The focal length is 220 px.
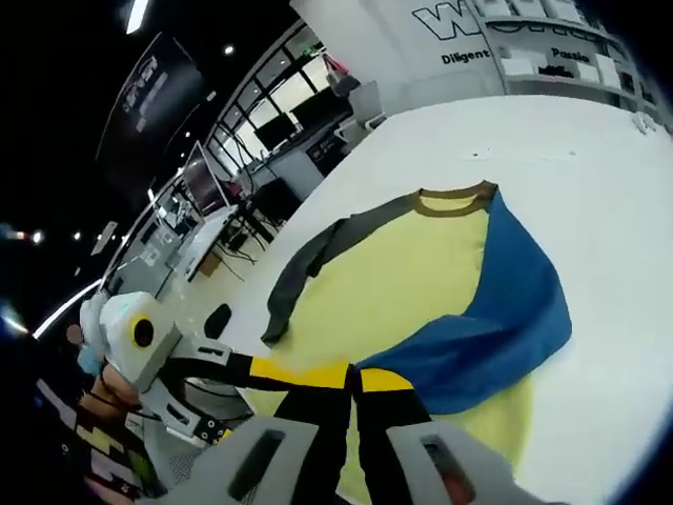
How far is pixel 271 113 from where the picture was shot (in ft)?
11.46

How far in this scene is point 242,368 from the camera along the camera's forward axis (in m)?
0.16

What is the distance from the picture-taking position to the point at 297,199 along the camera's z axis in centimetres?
247.7

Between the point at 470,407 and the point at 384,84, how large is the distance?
2.68m

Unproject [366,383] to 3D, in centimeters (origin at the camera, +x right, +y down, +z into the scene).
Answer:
(0.7, 5.1, 8.3)

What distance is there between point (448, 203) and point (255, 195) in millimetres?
2559

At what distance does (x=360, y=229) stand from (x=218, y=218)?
520 millimetres

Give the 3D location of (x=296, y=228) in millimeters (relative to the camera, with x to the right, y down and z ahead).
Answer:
(-136, -86, 552)

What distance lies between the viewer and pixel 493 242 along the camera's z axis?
228 mm

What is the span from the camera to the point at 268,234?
0.86 meters

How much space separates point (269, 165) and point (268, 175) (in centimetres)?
16.4

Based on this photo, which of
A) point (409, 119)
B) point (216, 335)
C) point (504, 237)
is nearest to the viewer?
point (504, 237)

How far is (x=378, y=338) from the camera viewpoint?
0.790ft

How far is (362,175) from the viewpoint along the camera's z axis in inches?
22.11

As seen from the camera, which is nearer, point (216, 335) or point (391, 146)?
point (216, 335)

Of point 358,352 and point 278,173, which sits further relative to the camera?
point 278,173

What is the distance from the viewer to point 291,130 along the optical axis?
2.54 metres
